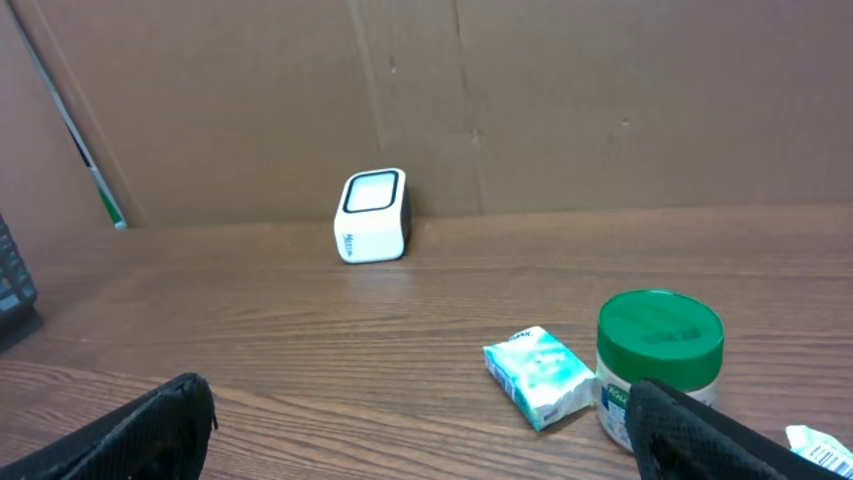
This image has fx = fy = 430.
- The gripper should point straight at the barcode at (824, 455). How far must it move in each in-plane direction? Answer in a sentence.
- Along its own axes, the gripper should go toward the barcode at (824, 455) by 0.196 m to the right and 0.113 m down.
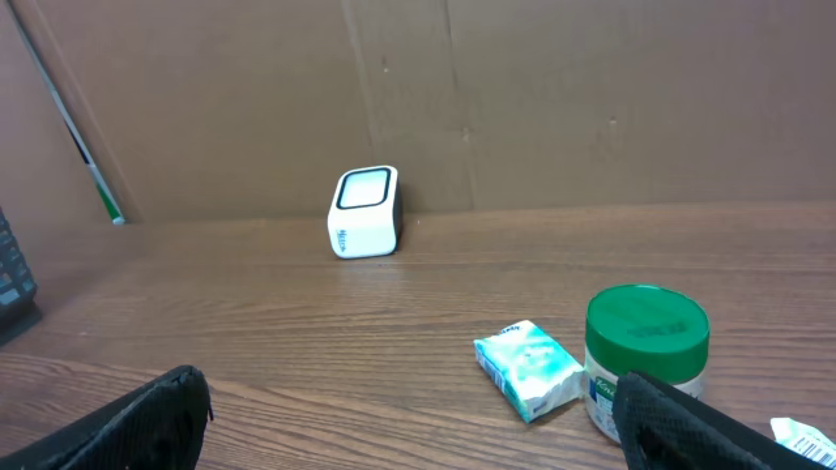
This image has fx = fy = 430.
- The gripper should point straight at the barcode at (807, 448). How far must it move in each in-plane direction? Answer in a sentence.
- Along its own axes, the gripper should go toward the barcode at (807, 448) by 0.196 m to the right and 0.114 m down.
